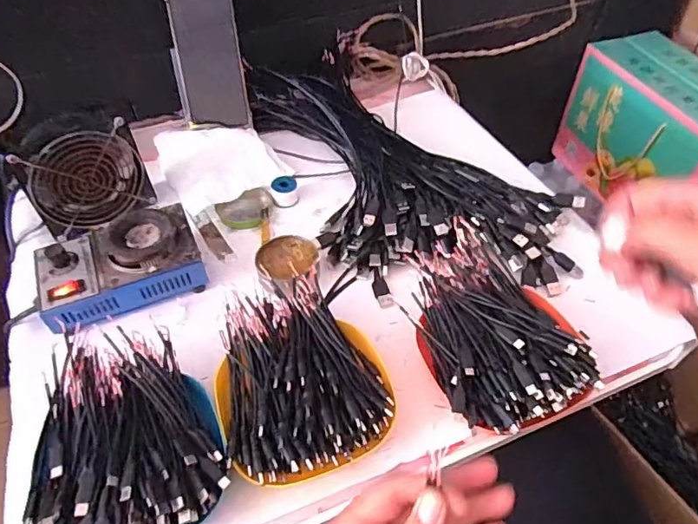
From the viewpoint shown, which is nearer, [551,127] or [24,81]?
[24,81]

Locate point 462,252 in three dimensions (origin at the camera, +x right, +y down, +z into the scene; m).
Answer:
(0.110, -0.009, 0.496)

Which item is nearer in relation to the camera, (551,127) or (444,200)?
(444,200)

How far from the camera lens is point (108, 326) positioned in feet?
1.47

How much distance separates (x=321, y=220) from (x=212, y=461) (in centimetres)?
30.1

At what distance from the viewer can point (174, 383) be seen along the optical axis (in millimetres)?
419

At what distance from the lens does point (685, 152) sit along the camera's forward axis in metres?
0.82

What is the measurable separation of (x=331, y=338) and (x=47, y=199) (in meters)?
0.34

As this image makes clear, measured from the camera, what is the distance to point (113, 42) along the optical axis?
0.66m

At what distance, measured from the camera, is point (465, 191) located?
0.57 metres

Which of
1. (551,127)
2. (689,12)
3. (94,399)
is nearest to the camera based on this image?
(94,399)

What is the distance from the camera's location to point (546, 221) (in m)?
0.55

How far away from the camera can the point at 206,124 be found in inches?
26.66

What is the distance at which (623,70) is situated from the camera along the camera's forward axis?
89.0 centimetres

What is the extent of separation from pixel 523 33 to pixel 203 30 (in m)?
0.51

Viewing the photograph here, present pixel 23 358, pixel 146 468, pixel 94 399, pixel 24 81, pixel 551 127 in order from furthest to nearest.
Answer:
pixel 551 127, pixel 24 81, pixel 23 358, pixel 94 399, pixel 146 468

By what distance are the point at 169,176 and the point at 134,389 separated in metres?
0.32

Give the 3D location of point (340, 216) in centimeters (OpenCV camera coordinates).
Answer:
(-0.9, -5.0, 58.9)

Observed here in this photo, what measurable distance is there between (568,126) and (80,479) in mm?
1016

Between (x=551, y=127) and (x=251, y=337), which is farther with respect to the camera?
(x=551, y=127)

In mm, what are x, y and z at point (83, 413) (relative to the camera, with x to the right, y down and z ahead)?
(-202, 116, 393)

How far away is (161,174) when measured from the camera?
2.127ft

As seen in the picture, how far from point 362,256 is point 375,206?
7.5 cm
